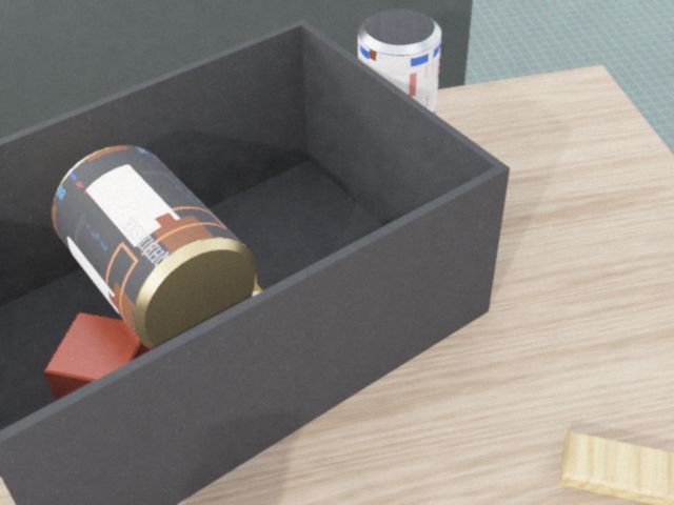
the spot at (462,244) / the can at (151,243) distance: 17.6 centimeters
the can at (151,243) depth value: 45.6 centimeters
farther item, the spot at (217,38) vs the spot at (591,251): The spot at (217,38)
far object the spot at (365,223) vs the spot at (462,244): The spot at (365,223)
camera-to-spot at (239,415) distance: 47.7 centimeters
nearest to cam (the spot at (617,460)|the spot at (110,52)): The spot at (617,460)
